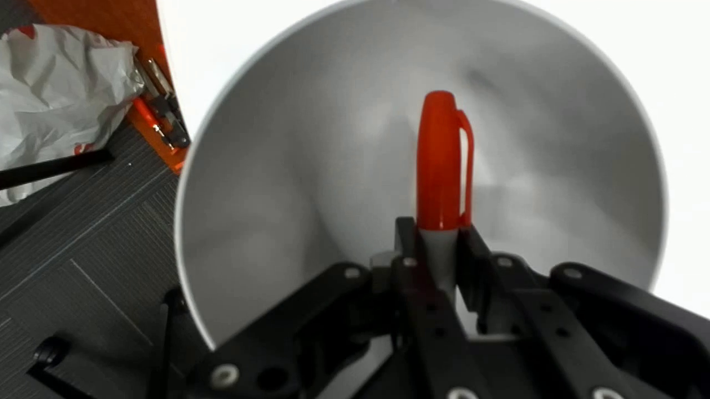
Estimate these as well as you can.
camera depth of the red marker at (438, 161) ... 150 millimeters.
distance from camera to the grey bowl at (250, 221) ... 167 millimeters.
d(the red marker at (438, 161), the grey bowl at (250, 221)) ... 79 millimeters.
distance camera to pixel (548, 337) ... 87 millimeters.
distance camera to pixel (82, 265) ... 1045 millimeters.
pixel (41, 41) depth (from camera) ... 717 millimeters.
